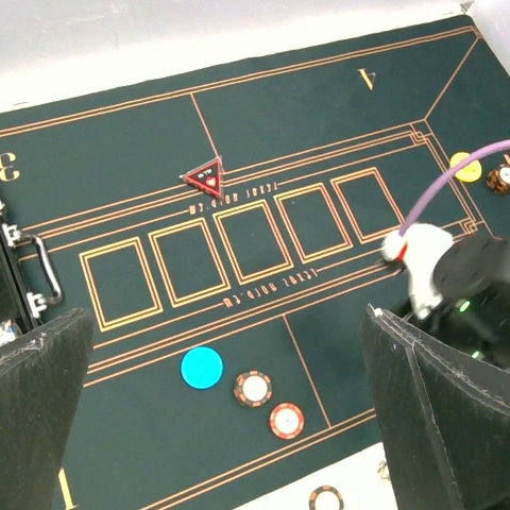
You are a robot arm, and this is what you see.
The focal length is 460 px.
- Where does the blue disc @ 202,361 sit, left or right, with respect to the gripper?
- left
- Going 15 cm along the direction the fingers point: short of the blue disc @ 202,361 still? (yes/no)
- yes
